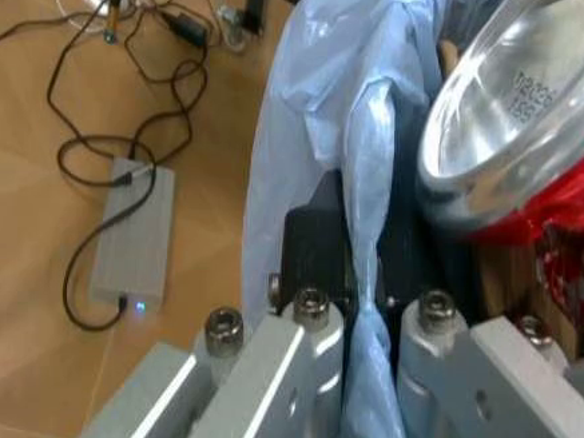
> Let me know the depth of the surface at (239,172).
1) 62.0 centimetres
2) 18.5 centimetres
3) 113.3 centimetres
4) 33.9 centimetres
3
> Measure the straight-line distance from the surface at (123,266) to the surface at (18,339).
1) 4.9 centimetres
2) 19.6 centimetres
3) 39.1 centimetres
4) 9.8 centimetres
2
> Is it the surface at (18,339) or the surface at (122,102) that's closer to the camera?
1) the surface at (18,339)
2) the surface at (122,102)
1
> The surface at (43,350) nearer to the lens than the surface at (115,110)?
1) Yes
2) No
1
